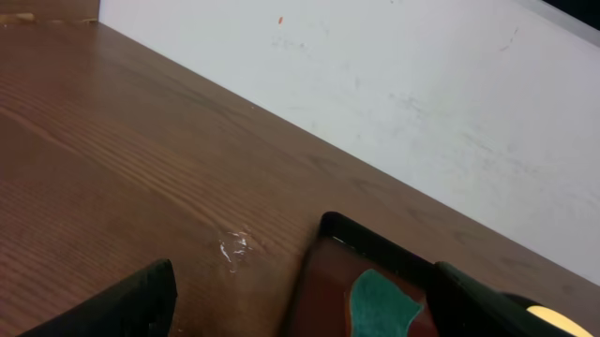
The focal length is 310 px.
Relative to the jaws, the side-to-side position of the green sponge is 79 mm to the right.
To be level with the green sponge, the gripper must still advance 128 mm.
